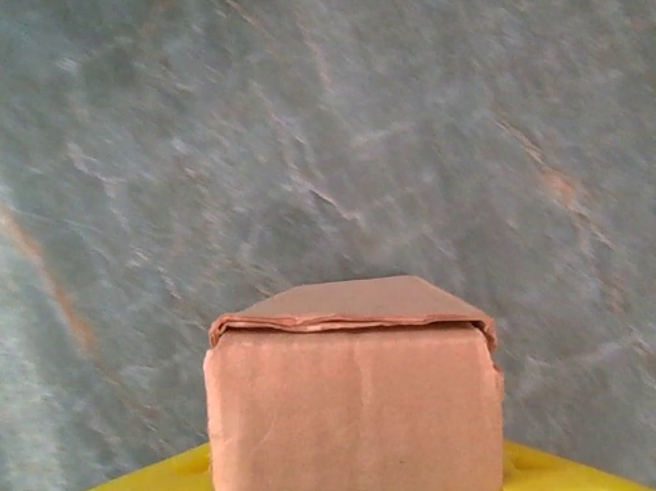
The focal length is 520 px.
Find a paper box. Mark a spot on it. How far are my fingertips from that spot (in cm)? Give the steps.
Where the fingertips would meet: pixel (363, 463), depth ≈ 9.3 cm
Paper box: pixel (354, 392), depth ≈ 6.9 cm
Forward = object depth − fingertip depth = 6.9 − 9.3 = -2.4 cm
Right of the fingertips ≈ -0.1 cm
Down from the fingertips ≈ -1.9 cm
Distance = √(forward² + right² + down²) = √((-2.4)² + (-0.1)² + (-1.9)²) = 3.1 cm
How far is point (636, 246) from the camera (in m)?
0.188
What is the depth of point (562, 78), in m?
0.179
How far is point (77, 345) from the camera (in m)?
0.164
